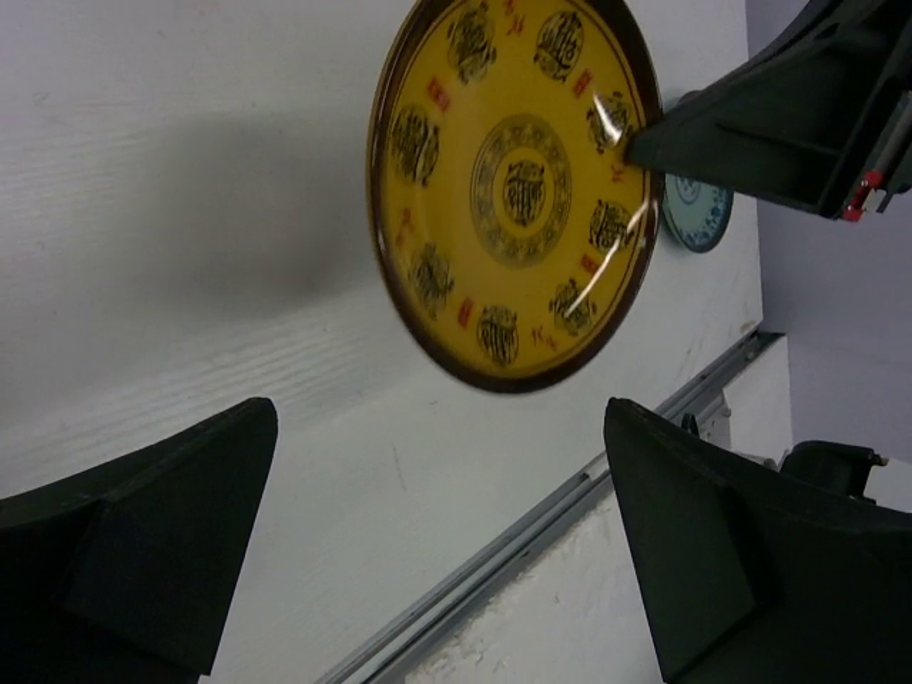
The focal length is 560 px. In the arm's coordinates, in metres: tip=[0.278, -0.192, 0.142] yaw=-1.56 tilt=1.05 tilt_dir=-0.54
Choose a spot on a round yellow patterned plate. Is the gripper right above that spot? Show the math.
Round yellow patterned plate: pixel (515, 221)
Spot straight below the gripper: (232, 372)
Error right in the image ≈ 0.063 m
Error up in the image ≈ 0.060 m
Image right, in the arm's axes = (cos(yaw), sin(yaw)) = (cos(-1.56), sin(-1.56)) = (0.011, -1.000)
Image up, in the arm's axes = (-sin(yaw), cos(yaw)) = (1.000, 0.011)
Move = error right × image right + error up × image up = 0.063 × (0.011, -1.000) + 0.060 × (1.000, 0.011) = (0.061, -0.062) m
Goal = tip + move = (0.278, -0.192) + (0.061, -0.062) = (0.339, -0.254) m
Length of the move = √(0.061² + (-0.062)²) = 0.087 m
Lined up (within 0.02 m)? 0.087 ≥ 0.02, so no
